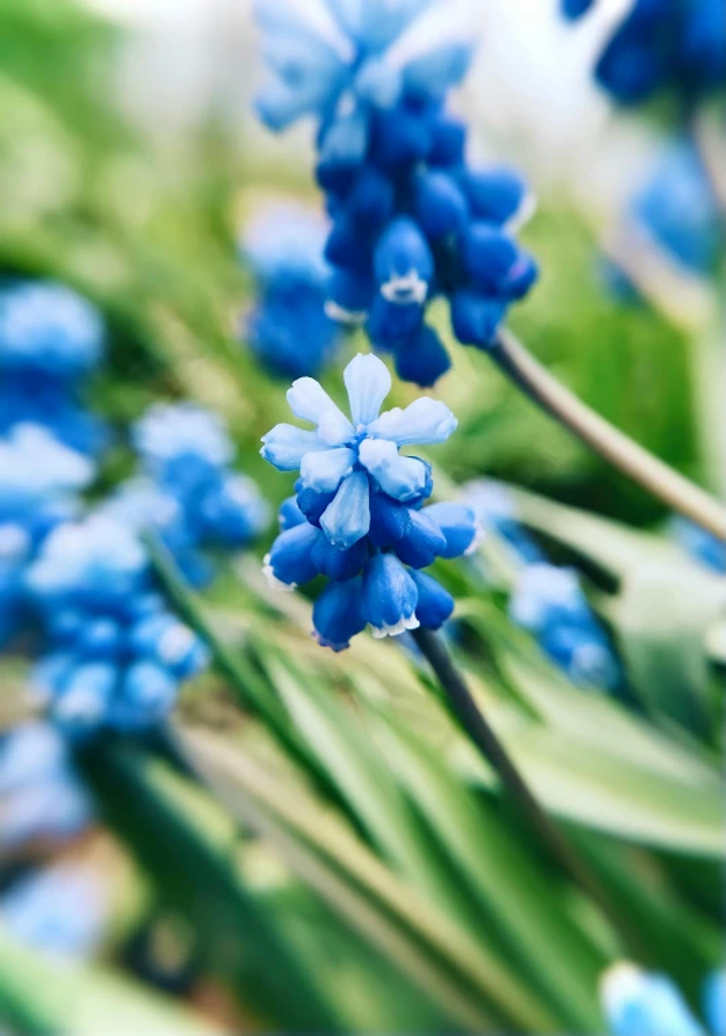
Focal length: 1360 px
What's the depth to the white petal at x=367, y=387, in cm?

Close to 10.4 centimeters.

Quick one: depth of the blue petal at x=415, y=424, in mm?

The blue petal at x=415, y=424 sits about 103 millimeters away.

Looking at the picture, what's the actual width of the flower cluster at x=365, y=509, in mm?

About 14 millimeters, judging by the image.

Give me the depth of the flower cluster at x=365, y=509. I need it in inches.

Looks like 4.1 inches.

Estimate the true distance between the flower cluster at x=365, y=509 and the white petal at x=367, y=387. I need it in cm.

I'd say 0.9 centimeters.

